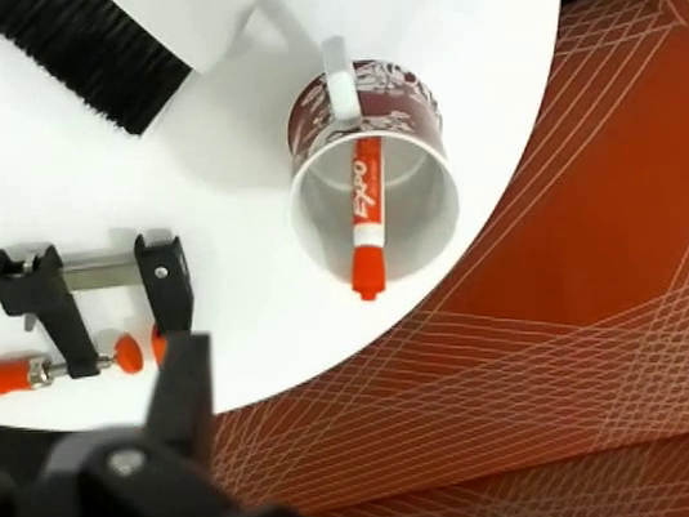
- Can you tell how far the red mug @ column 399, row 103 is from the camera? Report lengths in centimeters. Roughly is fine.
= 50
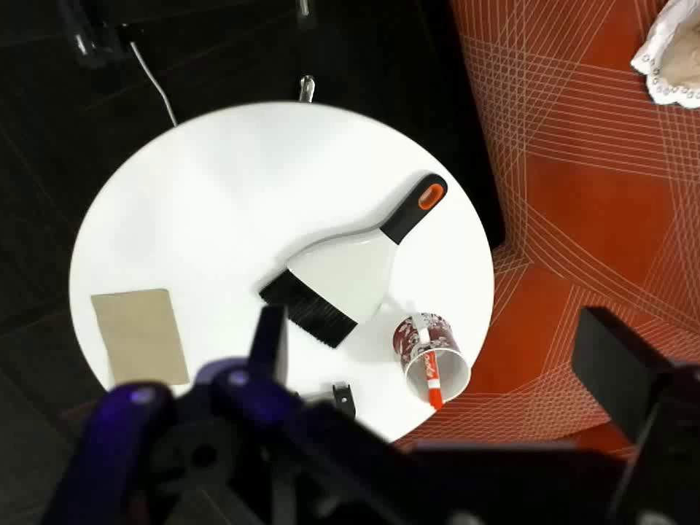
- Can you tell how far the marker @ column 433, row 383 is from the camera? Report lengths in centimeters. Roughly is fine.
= 69
